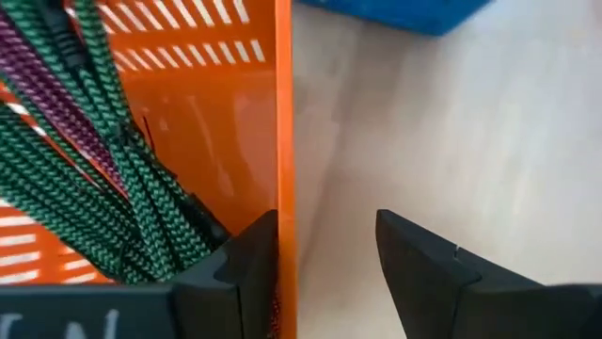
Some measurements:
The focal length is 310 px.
Query: Which way should you move, and how far in each direction, so you point directly at the blue basket at column 429, row 17 (centimetres)?
Result: right 4.1, then up 7.3
Query: Please state the horizontal and vertical adjustment that aligns the gripper's axis with the orange basket at column 201, row 50. Measure in centimetres.
Result: left 5.4, then up 6.0
Query: Forward gap along the approach axis between gripper tips and the orange basket at column 201, row 50 (centimetres)? Number only.
Result: 4.5
